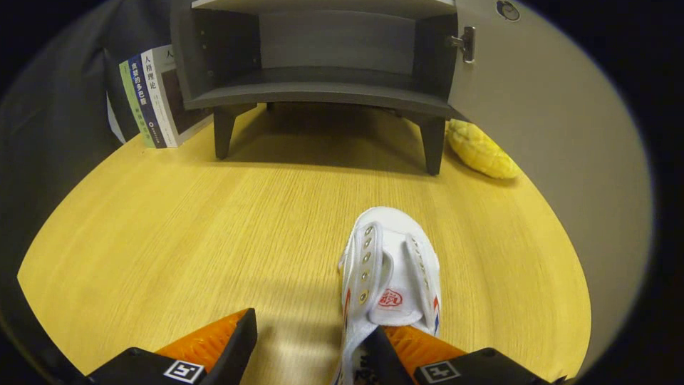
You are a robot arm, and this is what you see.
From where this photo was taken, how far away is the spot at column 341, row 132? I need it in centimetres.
40.2
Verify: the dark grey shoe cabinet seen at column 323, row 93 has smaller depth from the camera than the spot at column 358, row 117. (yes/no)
Yes.
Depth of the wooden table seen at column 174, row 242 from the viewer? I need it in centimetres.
20.7
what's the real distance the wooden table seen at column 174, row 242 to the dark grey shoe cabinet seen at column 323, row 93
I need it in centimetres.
25.4
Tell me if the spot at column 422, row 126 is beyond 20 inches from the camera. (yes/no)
No.
